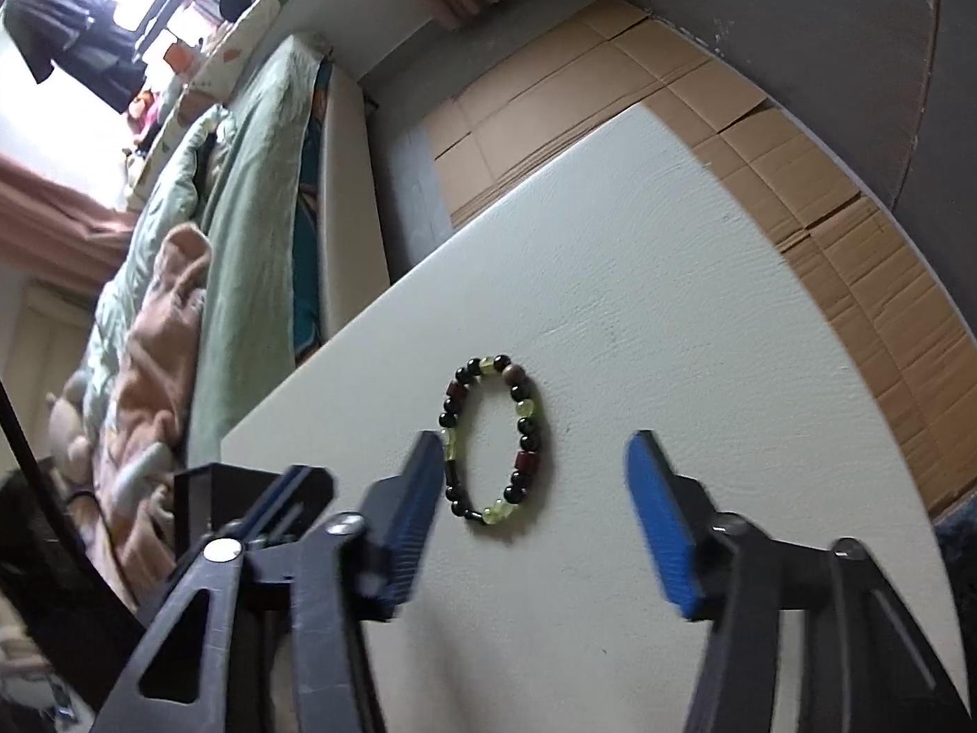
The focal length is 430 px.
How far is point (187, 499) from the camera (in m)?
0.247
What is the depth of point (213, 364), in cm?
39.6
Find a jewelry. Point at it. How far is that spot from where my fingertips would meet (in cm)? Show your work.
Where the fingertips would meet: at (534, 452), depth ≈ 12.9 cm
Jewelry: at (503, 367), depth ≈ 18.4 cm
Forward = object depth - fingertip depth = 18.4 - 12.9 = 5.5 cm
Right of the fingertips ≈ -1.3 cm
Down from the fingertips ≈ -2.2 cm
Distance = √(forward² + right² + down²) = √(5.5² + (-1.3)² + (-2.2)²) = 6.1 cm
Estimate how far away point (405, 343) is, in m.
0.227
